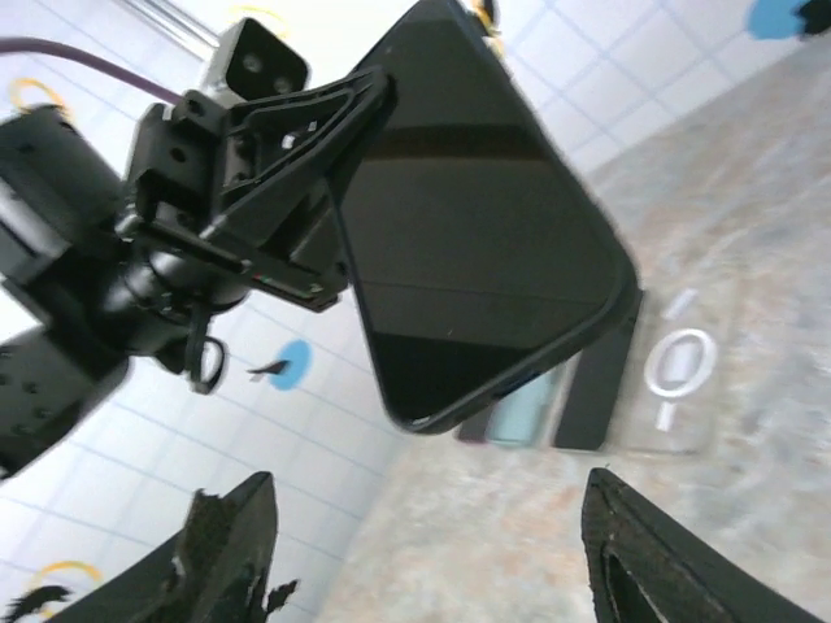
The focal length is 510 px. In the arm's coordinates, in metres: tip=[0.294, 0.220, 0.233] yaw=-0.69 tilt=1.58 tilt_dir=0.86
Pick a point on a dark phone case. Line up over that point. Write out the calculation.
Dark phone case: pixel (413, 38)
Where the gripper would land: below the picture
Offset right in the picture ≈ 0.067 m
Offset up in the picture ≈ 0.134 m
Picture right, in the arm's axes = (cos(yaw), sin(yaw)) = (cos(-0.69), sin(-0.69)) = (0.771, -0.637)
Picture up, in the arm's axes = (-sin(yaw), cos(yaw)) = (0.637, 0.771)
Move = offset right · picture right + offset up · picture up = 0.067 · (0.771, -0.637) + 0.134 · (0.637, 0.771) = (0.137, 0.061) m
Goal = tip + move = (0.294, 0.220) + (0.137, 0.061) = (0.431, 0.281) m
Distance to move = √(0.137² + 0.061²) = 0.150 m
Lined up to begin with (within 0.02 m)? 0.150 ≥ 0.02, so no
